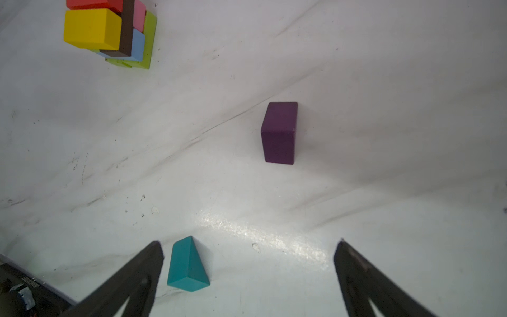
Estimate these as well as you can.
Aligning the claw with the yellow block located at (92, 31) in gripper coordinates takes 15.0 cm left and 10.7 cm up.
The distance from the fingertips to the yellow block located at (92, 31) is 23.5 cm.
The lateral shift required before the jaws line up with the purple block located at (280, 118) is 3.3 cm right.
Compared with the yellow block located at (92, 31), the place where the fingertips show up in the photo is lower.
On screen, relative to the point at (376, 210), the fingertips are lower.
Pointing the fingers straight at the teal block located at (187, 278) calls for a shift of 6.1 cm left and 10.9 cm down.
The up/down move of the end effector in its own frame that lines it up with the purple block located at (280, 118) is 3.9 cm up.
